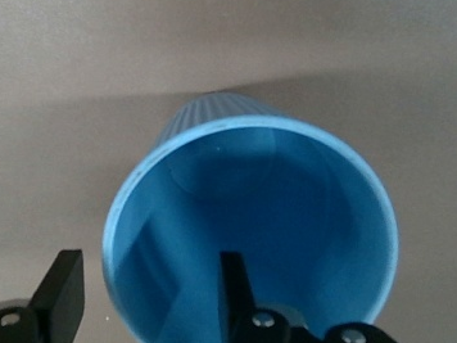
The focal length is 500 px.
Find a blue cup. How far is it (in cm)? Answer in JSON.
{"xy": [243, 177], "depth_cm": 23.9}
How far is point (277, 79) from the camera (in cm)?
23.2
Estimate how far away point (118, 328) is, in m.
0.260
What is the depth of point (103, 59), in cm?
22.9
